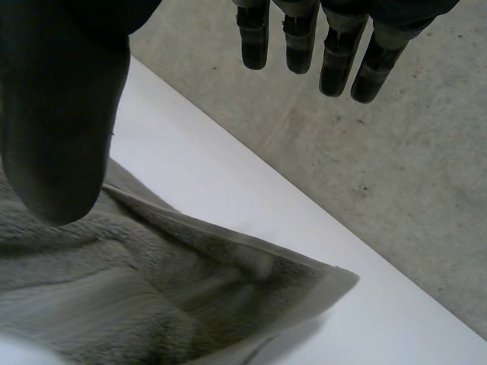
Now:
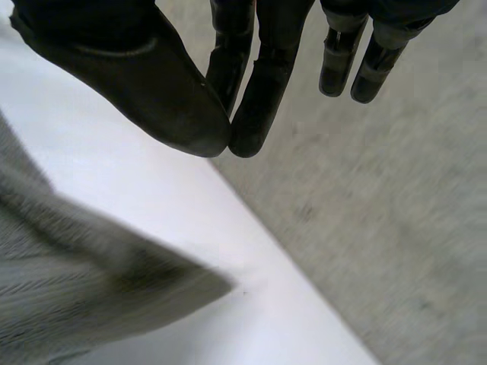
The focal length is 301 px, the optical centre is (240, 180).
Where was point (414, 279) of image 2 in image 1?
[477, 235]
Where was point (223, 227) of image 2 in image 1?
[292, 217]
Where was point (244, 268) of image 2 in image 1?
[320, 250]
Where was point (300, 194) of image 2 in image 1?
[354, 174]
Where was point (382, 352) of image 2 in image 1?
[456, 304]
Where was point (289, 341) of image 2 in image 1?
[373, 305]
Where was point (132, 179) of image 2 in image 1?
[211, 191]
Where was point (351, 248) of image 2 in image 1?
[411, 216]
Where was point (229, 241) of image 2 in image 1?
[301, 228]
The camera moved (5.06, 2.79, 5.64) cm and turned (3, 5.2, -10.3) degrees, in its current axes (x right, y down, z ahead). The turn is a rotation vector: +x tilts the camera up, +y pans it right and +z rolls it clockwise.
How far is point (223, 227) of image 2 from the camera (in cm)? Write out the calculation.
Same point in image 1: (292, 217)
Lens distortion: small
With the camera's turn undone = (292, 217) rotated by (-3, -5.2, 10.3) degrees = (256, 239)
Shift in x = 256 - 223 = 33 px
Pixels from centre = 256 - 240 = 16 px
Depth = (focal length * move right - pixels from centre * move ahead) / shift = (301 * 5.06 - 16 * 5.64) / 33 = (1523.06 - 90.24) / 33 = 1432.82 / 33 = 43.4 cm
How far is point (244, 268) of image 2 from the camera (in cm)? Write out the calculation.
Same point in image 1: (320, 250)
Lens distortion: small
With the camera's turn undone = (320, 250) rotated by (-3, -5.2, 10.3) degrees = (277, 276)
Shift in x = 277 - 244 = 33 px
Pixels from centre = 277 - 240 = 37 px
Depth = (focal length * move right - pixels from centre * move ahead) / shift = (301 * 5.06 - 37 * 5.64) / 33 = (1523.06 - 208.68) / 33 = 1314.38 / 33 = 39.8 cm
